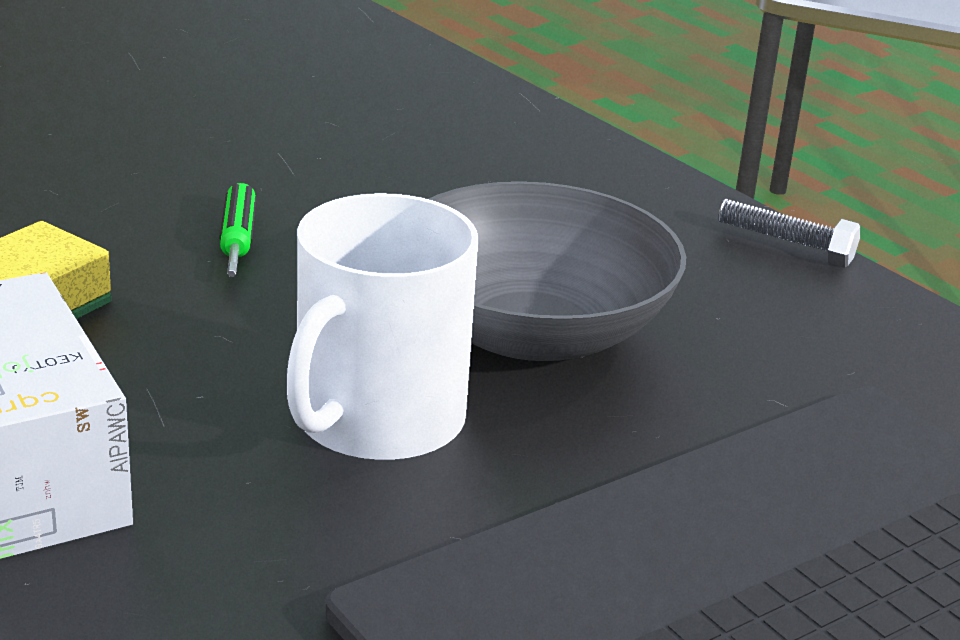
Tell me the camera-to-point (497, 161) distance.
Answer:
Close to 111.5cm.
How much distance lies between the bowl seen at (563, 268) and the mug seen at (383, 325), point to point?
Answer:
Straight line: 22.3cm.
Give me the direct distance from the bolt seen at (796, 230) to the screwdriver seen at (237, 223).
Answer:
They're about 34.8cm apart.
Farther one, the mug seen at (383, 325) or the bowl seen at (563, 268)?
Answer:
The farther one is the bowl.
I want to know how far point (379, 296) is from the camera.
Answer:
Around 75.4cm.
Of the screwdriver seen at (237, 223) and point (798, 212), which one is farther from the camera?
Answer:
Probably point (798, 212).
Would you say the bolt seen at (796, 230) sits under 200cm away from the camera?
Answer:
Yes
